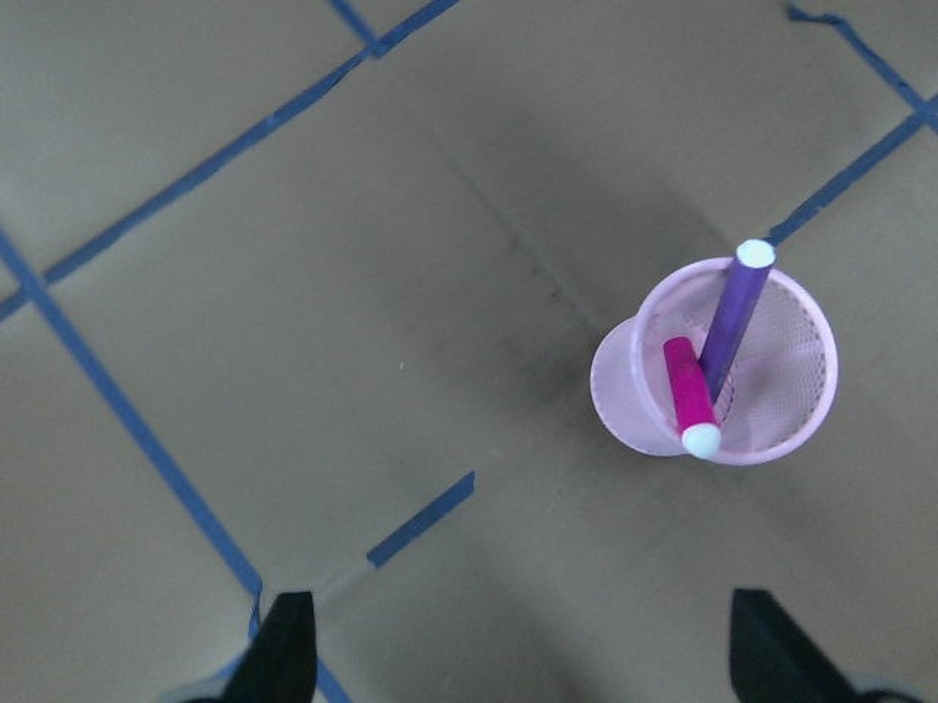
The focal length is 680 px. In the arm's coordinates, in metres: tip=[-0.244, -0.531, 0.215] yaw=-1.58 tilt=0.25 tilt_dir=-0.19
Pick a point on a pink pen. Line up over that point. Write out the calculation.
Pink pen: at (698, 428)
Spot straight below the gripper: (479, 510)
Gap right in the image ~ 0.086 m
Gap up in the image ~ 0.041 m
Image right, in the arm's axes = (cos(yaw), sin(yaw)) = (cos(-1.58), sin(-1.58)) = (-0.009, -1.000)
Image up, in the arm's axes = (-sin(yaw), cos(yaw)) = (1.000, -0.009)
Move = gap right * image right + gap up * image up = 0.086 * (-0.009, -1.000) + 0.041 * (1.000, -0.009) = (0.040, -0.086) m
Target = tip + move = (-0.244, -0.531) + (0.040, -0.086) = (-0.204, -0.617) m
Length of the move = sqrt(0.040**2 + (-0.086)**2) = 0.095 m
Lined up before moving (within 0.02 m)? 0.095 >= 0.02, so no
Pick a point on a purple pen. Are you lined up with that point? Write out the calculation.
Purple pen: at (751, 267)
Spot straight below the gripper: (479, 510)
Gap right in the image ~ 0.091 m
Gap up in the image ~ 0.097 m
Image right, in the arm's axes = (cos(yaw), sin(yaw)) = (cos(-1.58), sin(-1.58)) = (-0.009, -1.000)
Image up, in the arm's axes = (-sin(yaw), cos(yaw)) = (1.000, -0.009)
Move = gap right * image right + gap up * image up = 0.091 * (-0.009, -1.000) + 0.097 * (1.000, -0.009) = (0.096, -0.092) m
Target = tip + move = (-0.244, -0.531) + (0.096, -0.092) = (-0.148, -0.623) m
Length of the move = sqrt(0.096**2 + (-0.092)**2) = 0.133 m
Lined up (within 0.02 m)? 0.133 >= 0.02, so no
